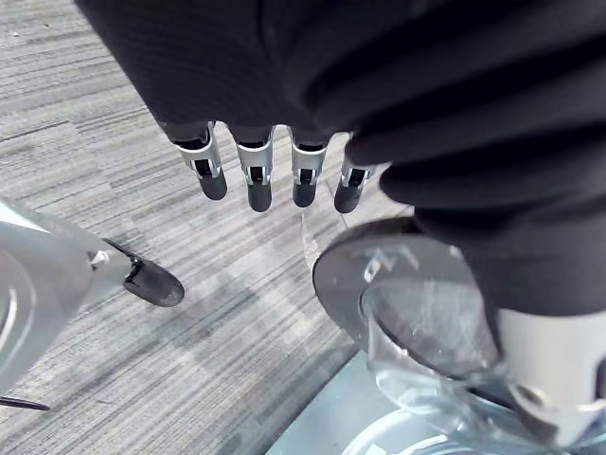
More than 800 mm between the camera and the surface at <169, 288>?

no

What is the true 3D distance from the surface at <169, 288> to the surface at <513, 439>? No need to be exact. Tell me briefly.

Roughly 535 mm in a straight line.

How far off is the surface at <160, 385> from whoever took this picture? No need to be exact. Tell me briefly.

Around 566 mm.

